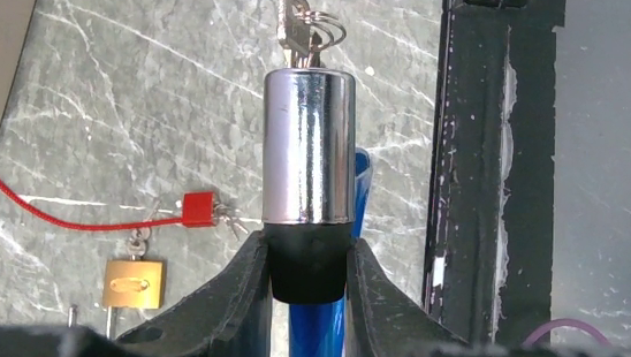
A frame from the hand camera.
(1) Seen from the camera, which is farther off, the spot at [85, 69] or the spot at [274, 161]?
Solution: spot at [85, 69]
(2) How far off is the spot at [500, 182] from whoever took this picture? In centimeters, please.
Solution: 50.4
(3) how about the spot at [561, 113], is it farther than 100 cm from the camera
Solution: no
(4) Is the spot at [626, 278] less than 70 cm out from the lens?
Solution: yes
(5) What's the 3D distance the spot at [85, 69] to the spot at [500, 182]? In centimeters, please.
Solution: 45.9
(6) Checking: how far is the spot at [101, 214] from my camera right now? In centimeters, please.
Solution: 52.0
(7) Is the separation between the spot at [625, 281] and the camera under 97 cm?
Solution: yes
